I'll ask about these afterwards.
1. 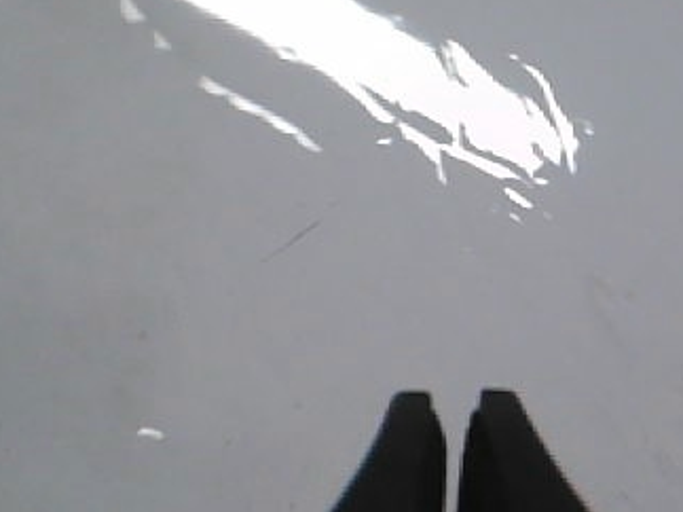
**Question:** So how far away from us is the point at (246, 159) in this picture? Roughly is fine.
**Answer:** 0.27 m from the camera.

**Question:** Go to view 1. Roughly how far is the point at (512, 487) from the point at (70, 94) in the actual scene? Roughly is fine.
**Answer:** Looks like 0.19 m.

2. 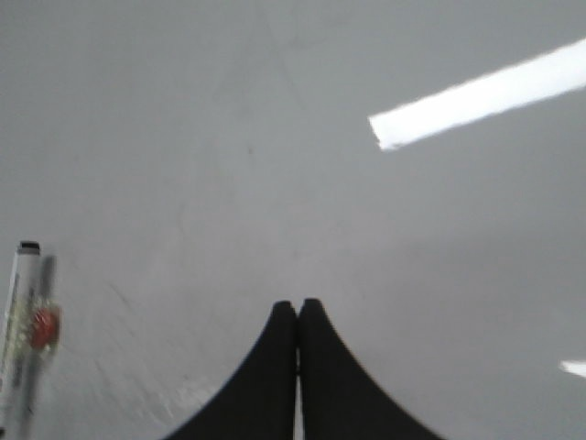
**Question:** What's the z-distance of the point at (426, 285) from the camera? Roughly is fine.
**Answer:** Close to 0.23 m.

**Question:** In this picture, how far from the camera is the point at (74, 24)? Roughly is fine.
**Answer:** Around 0.41 m.

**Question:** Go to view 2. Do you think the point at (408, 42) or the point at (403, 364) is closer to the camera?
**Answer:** The nearer one is the point at (403, 364).

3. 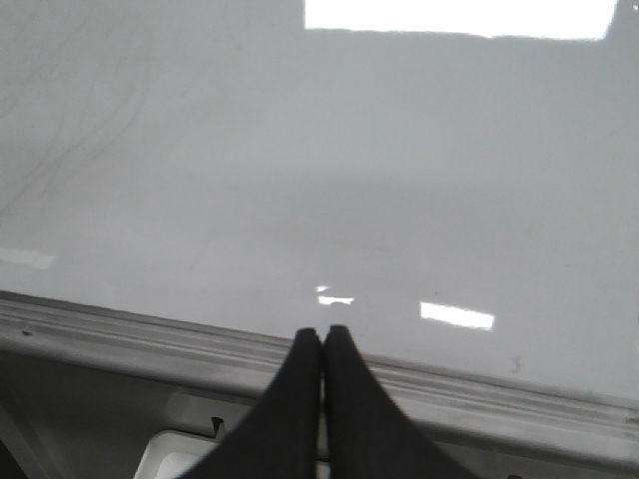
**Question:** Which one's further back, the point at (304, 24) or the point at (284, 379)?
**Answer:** It's the point at (304, 24).

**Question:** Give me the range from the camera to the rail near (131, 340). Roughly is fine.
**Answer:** It's 0.16 m away.

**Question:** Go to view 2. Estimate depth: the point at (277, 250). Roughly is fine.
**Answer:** Somewhere near 0.27 m.

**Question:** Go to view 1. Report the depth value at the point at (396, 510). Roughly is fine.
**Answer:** Its depth is about 0.09 m.

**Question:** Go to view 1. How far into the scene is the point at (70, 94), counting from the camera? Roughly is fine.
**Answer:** That's 0.26 m.

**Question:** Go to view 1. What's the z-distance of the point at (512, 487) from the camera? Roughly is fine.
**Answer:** Around 0.09 m.

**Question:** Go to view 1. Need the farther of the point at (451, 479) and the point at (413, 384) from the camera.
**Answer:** The point at (413, 384).

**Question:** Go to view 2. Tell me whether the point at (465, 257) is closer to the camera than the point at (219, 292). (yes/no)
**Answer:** yes

